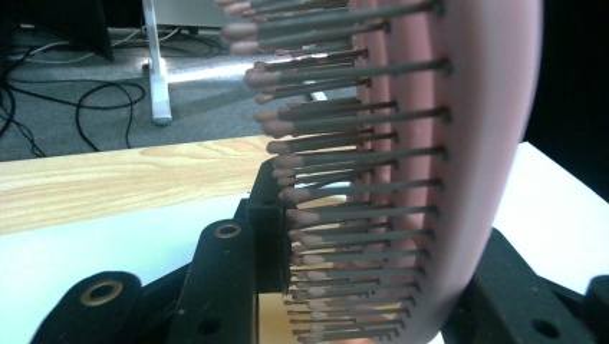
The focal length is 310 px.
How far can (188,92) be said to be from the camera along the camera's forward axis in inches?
56.04

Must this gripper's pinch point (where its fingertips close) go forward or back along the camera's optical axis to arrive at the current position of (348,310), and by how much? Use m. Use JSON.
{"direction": "back", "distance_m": 0.035}

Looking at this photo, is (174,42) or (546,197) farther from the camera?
(174,42)

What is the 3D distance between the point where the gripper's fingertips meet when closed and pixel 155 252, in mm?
159

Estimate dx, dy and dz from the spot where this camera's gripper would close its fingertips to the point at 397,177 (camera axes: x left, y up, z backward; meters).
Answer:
(-0.007, 0.007, 0.057)

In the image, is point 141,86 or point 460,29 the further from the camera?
point 141,86

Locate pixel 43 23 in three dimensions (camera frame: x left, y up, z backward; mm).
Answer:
(1138, 650, -1352)

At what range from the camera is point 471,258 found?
6.0 cm

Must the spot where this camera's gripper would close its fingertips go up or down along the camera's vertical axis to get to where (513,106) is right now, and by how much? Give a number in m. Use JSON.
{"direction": "up", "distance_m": 0.017}

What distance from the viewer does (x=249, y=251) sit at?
69 millimetres

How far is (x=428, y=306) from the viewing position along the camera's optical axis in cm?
7.0

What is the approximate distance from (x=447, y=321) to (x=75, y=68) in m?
1.758

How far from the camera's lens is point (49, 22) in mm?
1329

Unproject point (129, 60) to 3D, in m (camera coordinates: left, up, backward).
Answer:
(0.849, 0.543, -1.504)

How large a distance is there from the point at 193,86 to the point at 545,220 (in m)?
1.450

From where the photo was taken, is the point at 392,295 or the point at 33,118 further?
the point at 33,118

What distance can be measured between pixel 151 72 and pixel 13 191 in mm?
1357

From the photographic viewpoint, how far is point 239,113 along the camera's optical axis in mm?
1388

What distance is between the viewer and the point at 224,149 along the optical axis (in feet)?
1.081

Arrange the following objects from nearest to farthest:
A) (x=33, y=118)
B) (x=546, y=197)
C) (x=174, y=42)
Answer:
(x=546, y=197) < (x=33, y=118) < (x=174, y=42)

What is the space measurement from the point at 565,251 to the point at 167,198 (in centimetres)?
37.0

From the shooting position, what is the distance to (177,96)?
4.543 feet

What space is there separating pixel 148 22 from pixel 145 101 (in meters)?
0.325

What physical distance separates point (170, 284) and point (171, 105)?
4.627 feet

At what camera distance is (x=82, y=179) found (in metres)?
0.270

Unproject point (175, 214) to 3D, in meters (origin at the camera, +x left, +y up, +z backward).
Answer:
(0.100, -0.032, -0.241)

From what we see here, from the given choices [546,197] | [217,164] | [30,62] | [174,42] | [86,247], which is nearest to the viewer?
[86,247]
